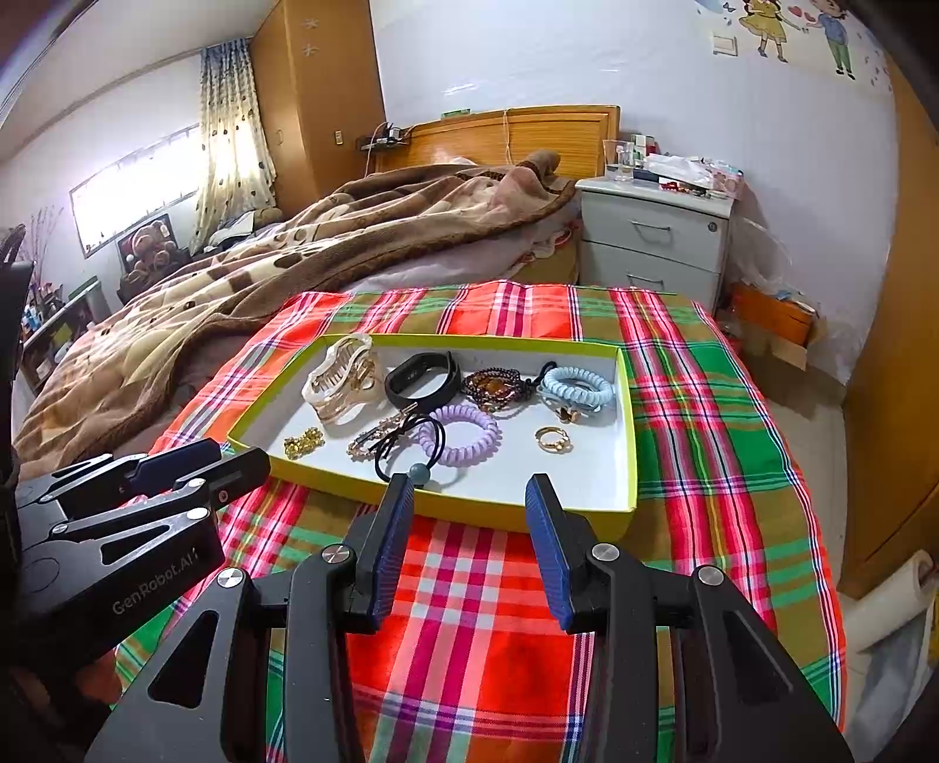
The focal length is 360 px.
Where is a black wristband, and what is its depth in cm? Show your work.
Location: (418, 364)
Endpoints: (389, 400), (457, 365)
Apparent size = √((457 − 389)² + (400 − 365)²) = 76 px
True size ≈ 6.2 cm
Distance from the camera = focal length × true size / apparent size = 360 × 6.2 / 76 = 29.4 cm
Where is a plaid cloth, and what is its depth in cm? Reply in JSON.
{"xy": [470, 671], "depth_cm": 13.3}
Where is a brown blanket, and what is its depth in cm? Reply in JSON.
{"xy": [187, 313], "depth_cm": 67.3}
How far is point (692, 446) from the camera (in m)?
0.218
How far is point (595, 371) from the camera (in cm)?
27.9
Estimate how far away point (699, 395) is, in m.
0.251
